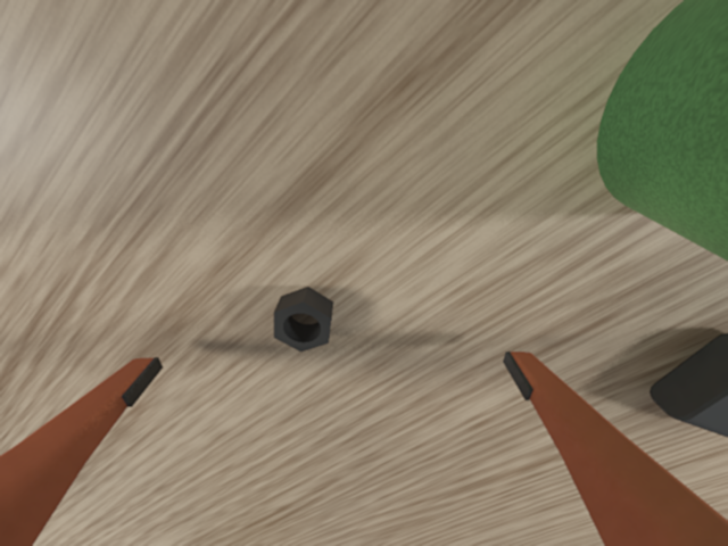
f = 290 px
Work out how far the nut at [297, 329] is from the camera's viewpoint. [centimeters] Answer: 8.8 centimeters
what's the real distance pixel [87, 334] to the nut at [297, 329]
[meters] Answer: 0.070 meters
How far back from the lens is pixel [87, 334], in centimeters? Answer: 9.3 centimeters
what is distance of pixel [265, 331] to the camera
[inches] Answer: 3.7 inches
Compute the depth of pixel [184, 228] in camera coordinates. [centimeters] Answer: 7.6 centimeters
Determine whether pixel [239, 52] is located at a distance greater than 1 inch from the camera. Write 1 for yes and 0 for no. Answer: 1
